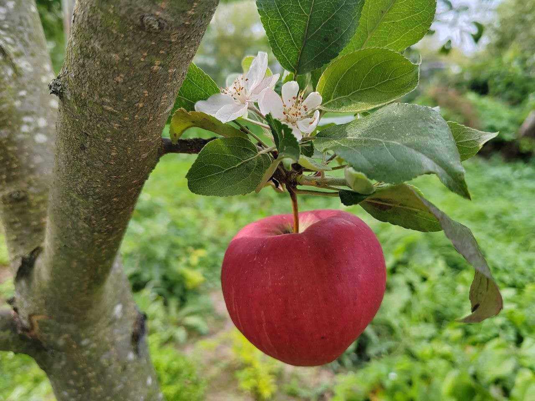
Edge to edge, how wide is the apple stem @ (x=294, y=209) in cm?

0.3 cm

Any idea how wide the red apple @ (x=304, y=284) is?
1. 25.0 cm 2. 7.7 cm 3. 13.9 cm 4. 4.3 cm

2

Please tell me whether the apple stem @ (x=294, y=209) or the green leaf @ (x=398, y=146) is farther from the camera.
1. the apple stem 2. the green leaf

1

